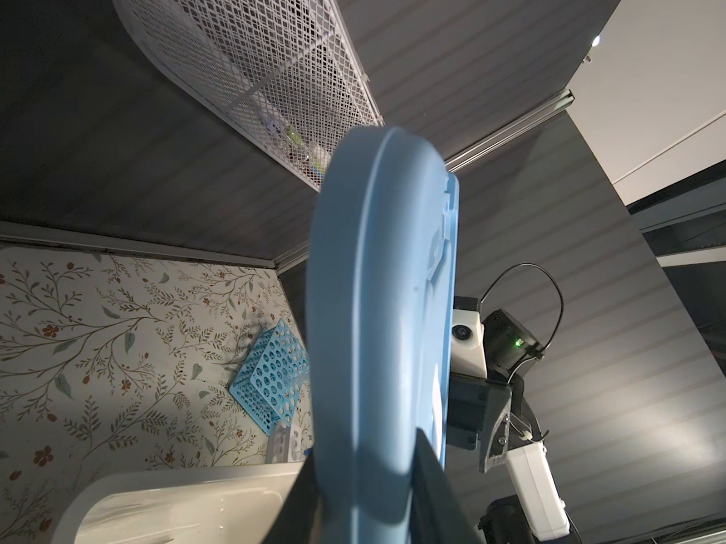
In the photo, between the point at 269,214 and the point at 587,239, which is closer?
the point at 269,214

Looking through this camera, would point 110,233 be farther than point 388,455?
Yes

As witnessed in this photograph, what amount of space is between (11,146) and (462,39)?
1.890ft

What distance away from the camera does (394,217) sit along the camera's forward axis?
6.0 cm

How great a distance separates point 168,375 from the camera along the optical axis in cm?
49.1

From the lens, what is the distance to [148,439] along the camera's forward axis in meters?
0.42

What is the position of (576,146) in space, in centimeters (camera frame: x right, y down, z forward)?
(57.9, -31.8, 81.6)

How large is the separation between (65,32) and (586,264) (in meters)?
1.01

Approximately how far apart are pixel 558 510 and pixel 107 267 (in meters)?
0.75

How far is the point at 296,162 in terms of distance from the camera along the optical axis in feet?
1.12

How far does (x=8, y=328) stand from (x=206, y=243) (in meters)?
0.38

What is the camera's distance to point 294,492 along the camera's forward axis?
0.201ft

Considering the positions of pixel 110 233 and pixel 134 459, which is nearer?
pixel 134 459

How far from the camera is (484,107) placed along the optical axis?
27.24 inches

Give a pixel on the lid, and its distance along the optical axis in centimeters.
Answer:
(381, 306), 5.9 centimeters

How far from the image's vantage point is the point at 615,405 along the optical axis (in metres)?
0.76

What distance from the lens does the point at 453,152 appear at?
0.85 meters

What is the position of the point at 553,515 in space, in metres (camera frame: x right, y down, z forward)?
(0.277, 0.329, 0.435)
